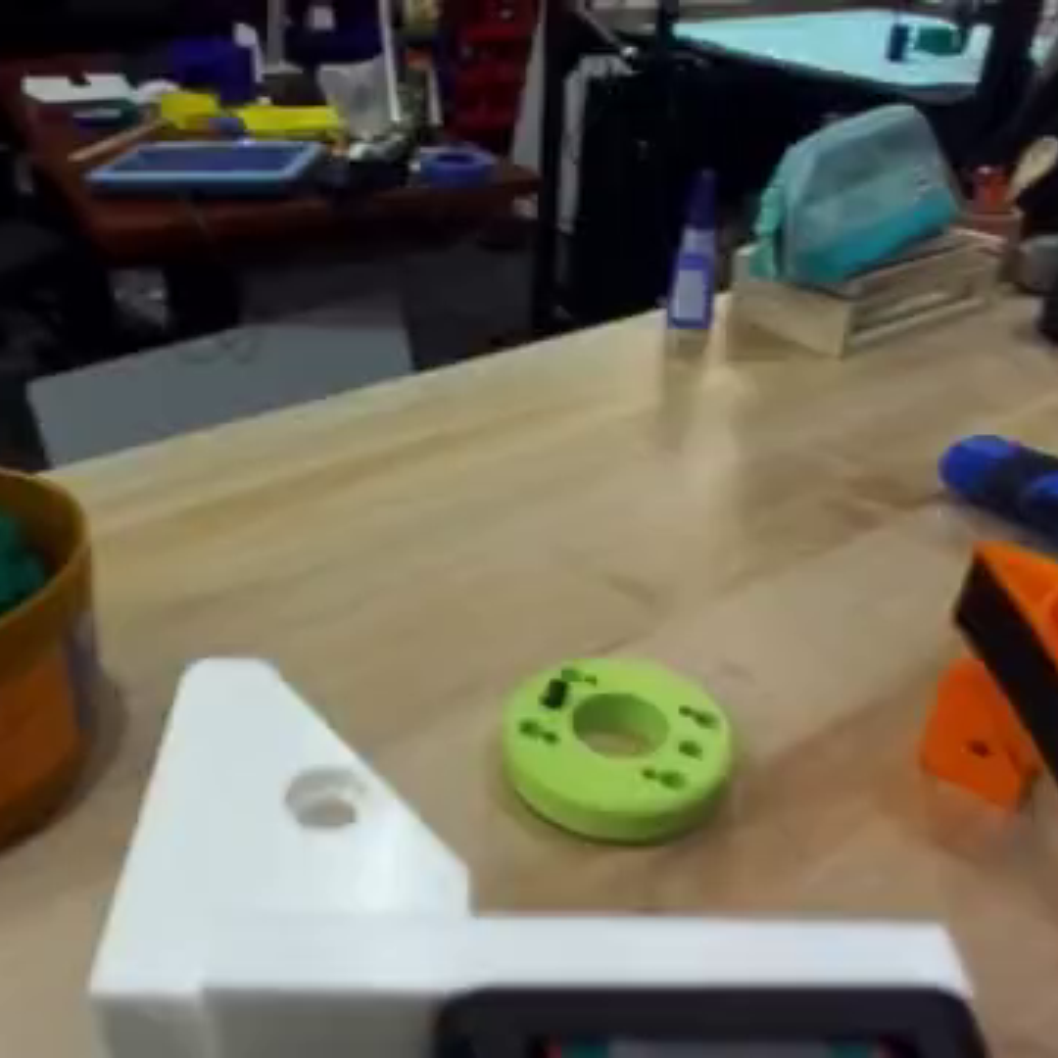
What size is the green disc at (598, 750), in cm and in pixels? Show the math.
True size ≈ 8.6 cm
Opposite edges: (504, 750), (730, 750)
Size in the image = 730 - 504 = 226 px
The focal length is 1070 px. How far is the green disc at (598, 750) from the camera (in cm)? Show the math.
Distance from the camera = focal length * true size / size in the image = 1070 * 8.6 / 226 = 40.7 cm
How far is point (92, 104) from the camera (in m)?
2.077
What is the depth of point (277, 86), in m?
2.059
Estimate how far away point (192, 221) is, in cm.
147.1
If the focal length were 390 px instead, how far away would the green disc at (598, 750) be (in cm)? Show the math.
Distance from the camera = focal length * true size / size in the image = 390 * 8.6 / 226 = 14.8 cm
